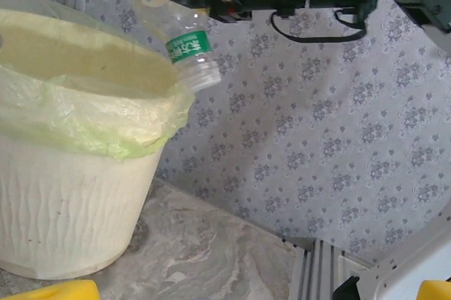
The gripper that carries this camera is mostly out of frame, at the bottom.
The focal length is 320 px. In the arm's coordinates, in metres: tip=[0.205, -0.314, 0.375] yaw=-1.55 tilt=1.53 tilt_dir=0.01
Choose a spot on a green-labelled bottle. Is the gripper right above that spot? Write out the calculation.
Green-labelled bottle: pixel (190, 48)
Going straight down, the gripper lands: below the image
Gap right in the image ≈ -0.073 m
Gap up in the image ≈ 0.241 m
Image right, in the arm's axes = (cos(yaw), sin(yaw)) = (cos(-1.55), sin(-1.55)) = (0.021, -1.000)
Image up, in the arm's axes = (-sin(yaw), cos(yaw)) = (1.000, 0.021)
Move = gap right · image right + gap up · image up = -0.073 · (0.021, -1.000) + 0.241 · (1.000, 0.021) = (0.239, 0.078) m
Goal = tip + move = (0.205, -0.314) + (0.239, 0.078) = (0.444, -0.236) m
Distance to move = √(0.239² + 0.078²) = 0.251 m
Lined up (within 0.02 m)? 0.251 ≥ 0.02, so no
